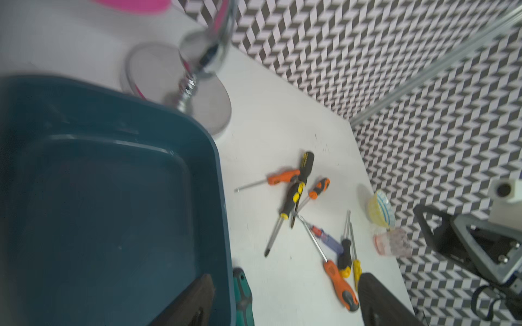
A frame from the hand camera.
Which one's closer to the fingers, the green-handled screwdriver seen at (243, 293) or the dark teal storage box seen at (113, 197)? Of the green-handled screwdriver seen at (243, 293) and the dark teal storage box seen at (113, 197), the fingers are closer to the green-handled screwdriver.
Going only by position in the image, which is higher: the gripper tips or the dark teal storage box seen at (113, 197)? The dark teal storage box seen at (113, 197) is higher in the image.
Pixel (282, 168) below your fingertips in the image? No.
